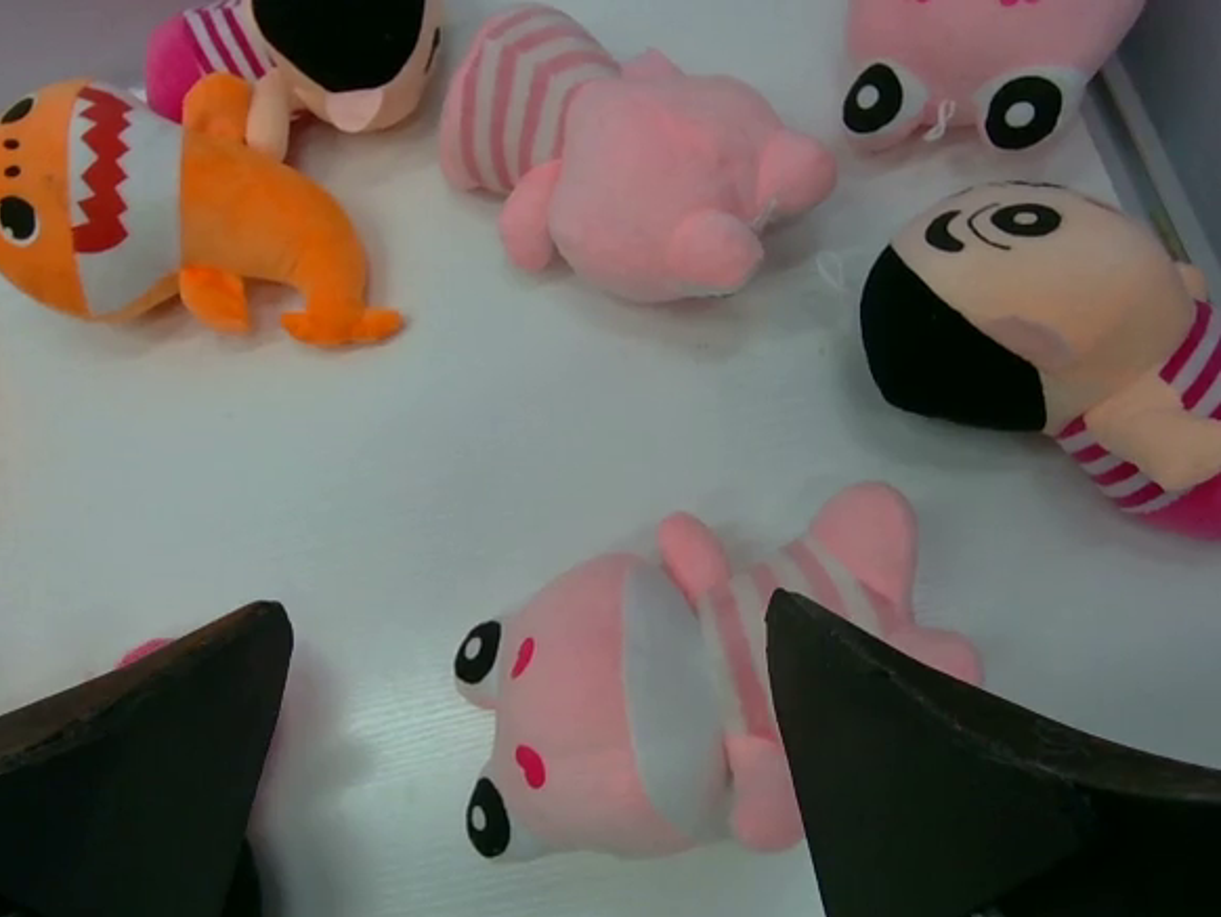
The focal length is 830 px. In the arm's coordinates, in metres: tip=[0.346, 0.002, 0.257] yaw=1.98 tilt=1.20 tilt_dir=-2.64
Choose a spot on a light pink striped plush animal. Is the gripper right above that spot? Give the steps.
Light pink striped plush animal: at (659, 712)
Where the gripper would land: (641, 693)
Gap right in the picture ≈ 0.006 m
Gap up in the picture ≈ -0.006 m
Picture right, in the arm's axes = (cos(yaw), sin(yaw)) = (cos(1.98), sin(1.98)) = (-0.398, 0.917)
Picture up, in the arm's axes = (-sin(yaw), cos(yaw)) = (-0.917, -0.398)
Move = gap right × picture right + gap up × picture up = 0.006 × (-0.398, 0.917) + (-0.006) × (-0.917, -0.398) = (0.003, 0.008) m
New position = tip + move = (0.346, 0.002) + (0.003, 0.008) = (0.349, 0.010) m
Length of the move = √(0.003² + 0.008²) = 0.009 m
Lined up (within 0.02 m)? 0.009 < 0.02, so yes
